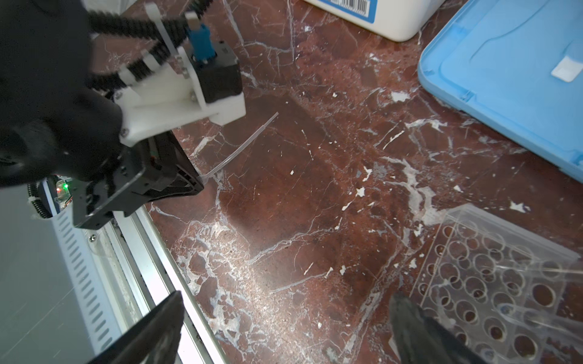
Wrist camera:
My camera shows the blue lid at (489,63); should I move up or down in this frame to point straight at it?
a. up
b. down
a
left/right distance from the fingertips to the blue lid at (489,63)
a. left 0.237 meters
b. right 0.237 meters
b
What's the approach-axis offset to the blue lid at (489,63) from the fingertips?
a. 0.340 meters
b. 0.120 meters
c. 0.573 meters
d. 0.202 meters
d
